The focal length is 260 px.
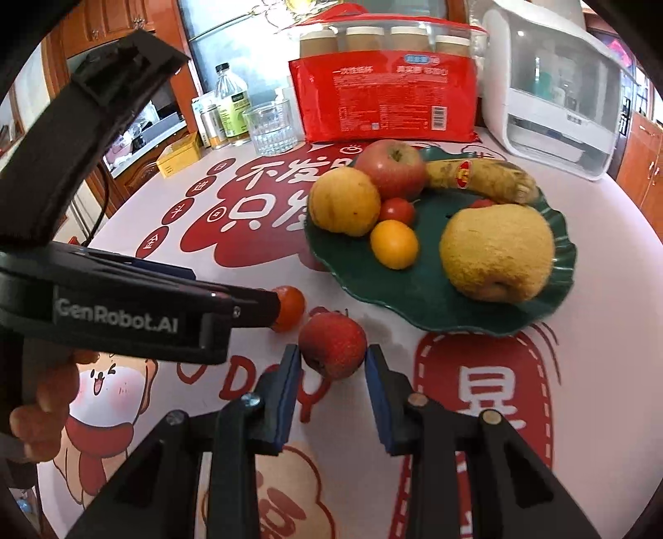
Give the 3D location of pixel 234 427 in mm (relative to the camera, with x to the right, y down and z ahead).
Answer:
(-30, 43, 64)

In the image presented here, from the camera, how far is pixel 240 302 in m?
0.10

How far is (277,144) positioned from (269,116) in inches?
2.10

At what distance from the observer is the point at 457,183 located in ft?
0.61

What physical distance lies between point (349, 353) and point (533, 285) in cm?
10.3

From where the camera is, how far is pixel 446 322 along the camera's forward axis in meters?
0.13

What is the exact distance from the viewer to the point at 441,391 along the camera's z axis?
0.12 m

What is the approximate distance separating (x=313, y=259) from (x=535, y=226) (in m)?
0.16

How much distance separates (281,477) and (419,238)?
0.19 metres

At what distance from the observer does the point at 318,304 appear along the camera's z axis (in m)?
0.17

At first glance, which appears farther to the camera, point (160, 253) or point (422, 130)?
point (422, 130)

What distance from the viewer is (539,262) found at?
3.88 inches

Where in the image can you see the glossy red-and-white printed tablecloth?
(601,232)

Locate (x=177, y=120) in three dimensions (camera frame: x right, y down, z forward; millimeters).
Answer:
(-1038, -1110, 1195)

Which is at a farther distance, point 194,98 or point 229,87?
point 194,98

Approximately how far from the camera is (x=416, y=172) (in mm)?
185

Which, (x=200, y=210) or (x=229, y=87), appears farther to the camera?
(x=229, y=87)

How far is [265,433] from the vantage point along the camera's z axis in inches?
2.66
